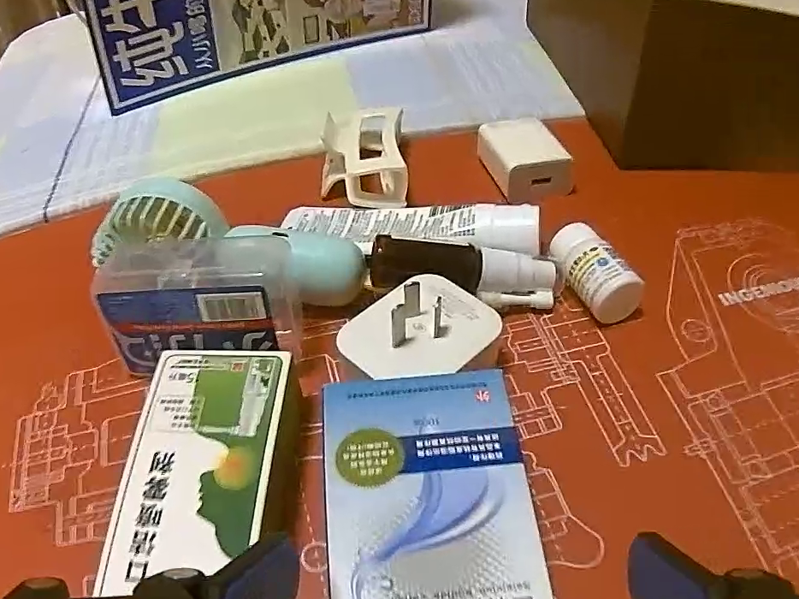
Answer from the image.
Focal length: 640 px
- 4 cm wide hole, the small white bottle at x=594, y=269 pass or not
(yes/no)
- yes
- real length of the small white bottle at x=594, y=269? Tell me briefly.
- At full length, the small white bottle at x=594, y=269 measures close to 5.3 cm.
